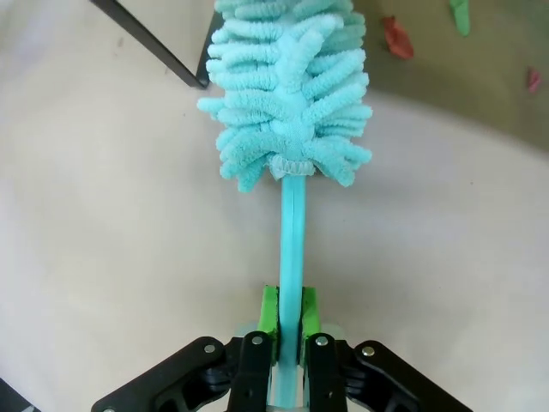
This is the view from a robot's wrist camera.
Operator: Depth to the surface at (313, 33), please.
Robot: 0.097 metres.
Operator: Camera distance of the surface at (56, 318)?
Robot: 0.237 metres.
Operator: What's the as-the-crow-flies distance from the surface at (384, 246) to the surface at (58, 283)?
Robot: 0.278 metres.
